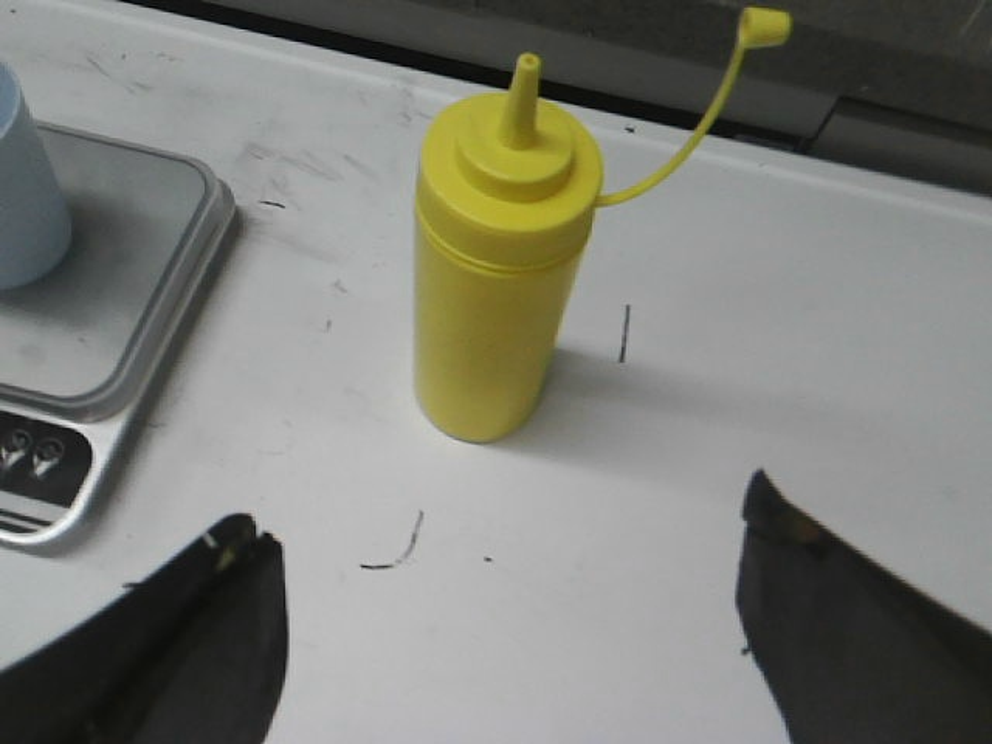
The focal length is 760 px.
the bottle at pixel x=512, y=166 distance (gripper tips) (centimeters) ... 15
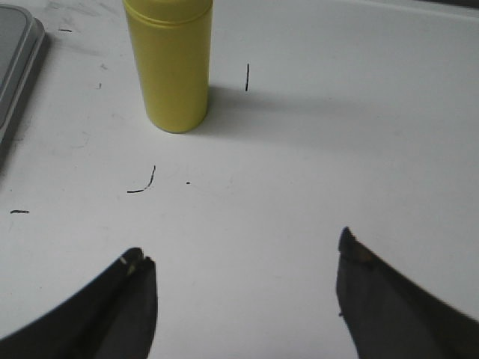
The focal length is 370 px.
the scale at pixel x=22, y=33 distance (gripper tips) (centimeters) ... 36
